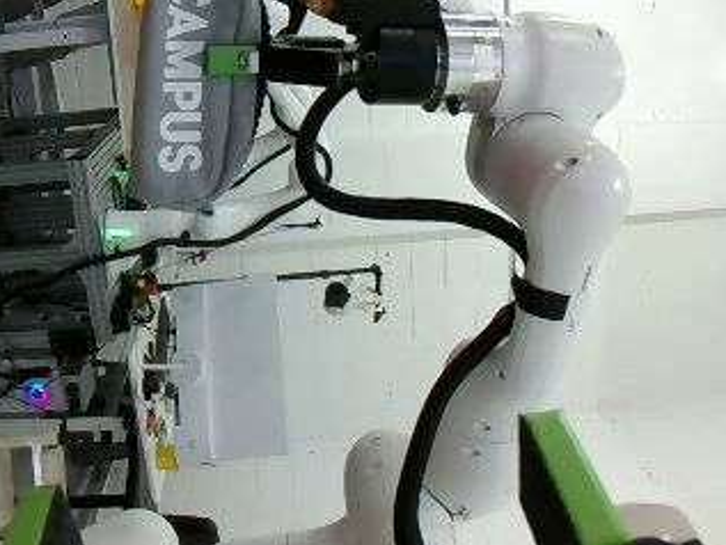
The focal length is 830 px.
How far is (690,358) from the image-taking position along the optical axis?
4429 millimetres

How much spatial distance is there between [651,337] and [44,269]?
325.0 cm

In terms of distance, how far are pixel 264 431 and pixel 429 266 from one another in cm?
146.8

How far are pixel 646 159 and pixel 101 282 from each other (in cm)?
285.5

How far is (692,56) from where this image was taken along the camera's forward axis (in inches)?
152.76

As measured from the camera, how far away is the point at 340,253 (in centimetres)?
385.7

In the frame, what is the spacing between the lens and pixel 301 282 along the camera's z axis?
386.5 cm

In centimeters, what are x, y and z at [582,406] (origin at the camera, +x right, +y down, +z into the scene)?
(122.9, 74.2, 448.0)

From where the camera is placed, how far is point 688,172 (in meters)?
4.090

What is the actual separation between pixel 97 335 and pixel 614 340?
2.924m

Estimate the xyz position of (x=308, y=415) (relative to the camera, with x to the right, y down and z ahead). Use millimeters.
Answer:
(-267, 721, 4132)

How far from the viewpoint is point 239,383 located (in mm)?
2731

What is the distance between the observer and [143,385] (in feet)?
8.343

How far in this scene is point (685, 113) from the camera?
3.979 m

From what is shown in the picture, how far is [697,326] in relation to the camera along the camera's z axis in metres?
4.366

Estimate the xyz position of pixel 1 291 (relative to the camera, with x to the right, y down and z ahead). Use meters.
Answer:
(-1.134, 0.069, 2.444)
